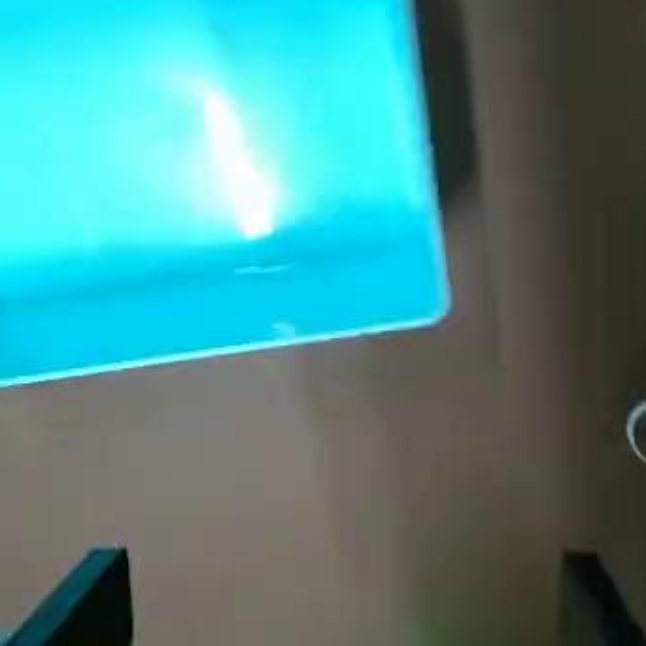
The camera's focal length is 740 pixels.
- Compute the displacement from the fingertips to the blue box seen at [106, 118] in the end-effector frame. Use cm.
- 16.1 cm left, 13.6 cm up, 28.6 cm forward
